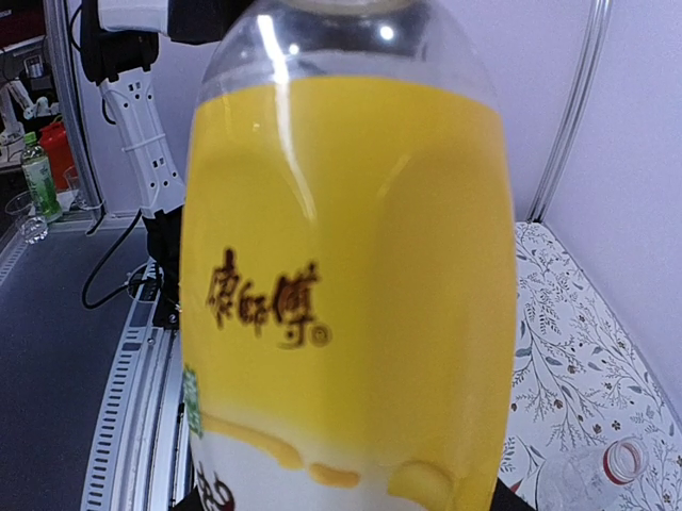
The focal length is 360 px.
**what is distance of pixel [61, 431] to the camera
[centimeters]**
Estimated at 32.5 cm.

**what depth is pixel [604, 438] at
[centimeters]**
Looks like 36.9 cm.

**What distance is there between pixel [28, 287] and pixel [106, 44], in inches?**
Around 18.5 in, point to point.

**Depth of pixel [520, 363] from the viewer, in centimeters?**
Roughly 47.2 cm.

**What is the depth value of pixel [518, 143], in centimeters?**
70.7 cm or so.

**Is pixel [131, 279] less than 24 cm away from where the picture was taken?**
no

